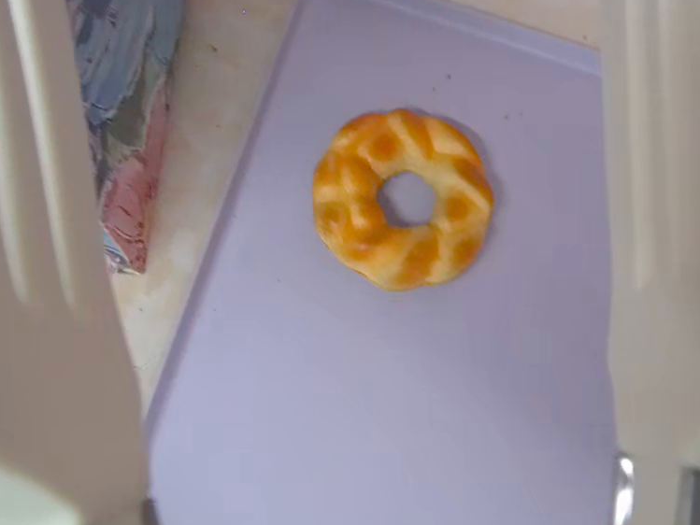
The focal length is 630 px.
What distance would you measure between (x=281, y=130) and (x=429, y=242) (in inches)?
4.56

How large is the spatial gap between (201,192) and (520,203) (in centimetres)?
19.1

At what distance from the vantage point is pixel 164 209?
0.376 metres

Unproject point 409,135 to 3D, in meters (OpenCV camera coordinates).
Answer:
(0.037, -0.068, 0.367)

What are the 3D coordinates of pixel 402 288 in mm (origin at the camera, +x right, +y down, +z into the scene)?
(31, 14, 350)

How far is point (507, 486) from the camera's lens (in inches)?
12.97

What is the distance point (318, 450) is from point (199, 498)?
0.206 ft

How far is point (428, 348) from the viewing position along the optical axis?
35.2cm

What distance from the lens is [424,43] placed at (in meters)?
0.418

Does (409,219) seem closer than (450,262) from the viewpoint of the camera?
No

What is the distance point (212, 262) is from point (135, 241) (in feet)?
0.138

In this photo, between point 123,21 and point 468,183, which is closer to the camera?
point 123,21

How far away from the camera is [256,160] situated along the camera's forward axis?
0.385 m

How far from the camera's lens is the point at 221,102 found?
400 millimetres

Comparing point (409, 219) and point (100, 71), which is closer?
point (100, 71)

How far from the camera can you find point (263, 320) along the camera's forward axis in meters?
0.354

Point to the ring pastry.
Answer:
[404, 200]

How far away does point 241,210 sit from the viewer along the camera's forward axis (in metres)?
0.375
